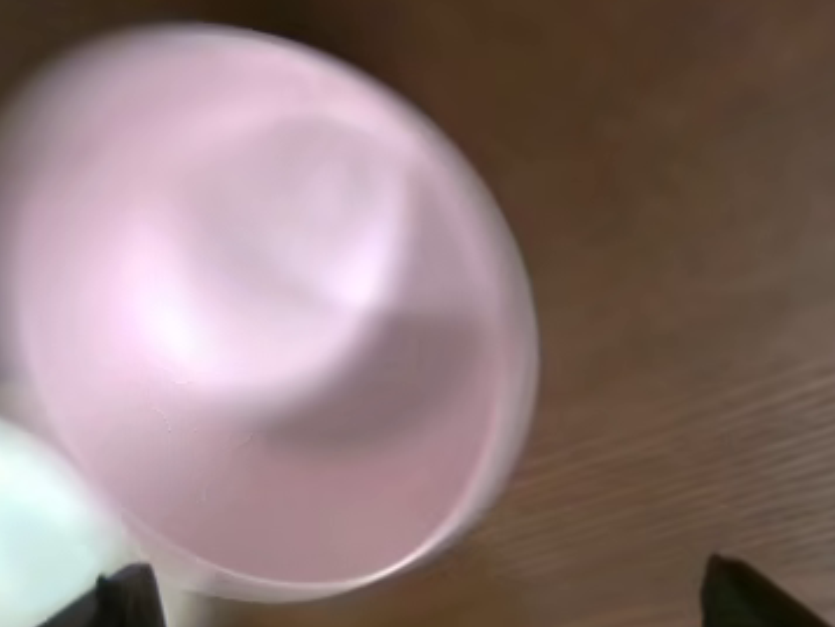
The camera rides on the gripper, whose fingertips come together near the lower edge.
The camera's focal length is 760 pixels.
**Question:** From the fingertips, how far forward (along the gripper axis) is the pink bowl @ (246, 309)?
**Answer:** Something like 0.111 metres.

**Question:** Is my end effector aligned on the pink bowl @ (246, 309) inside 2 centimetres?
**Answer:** nope

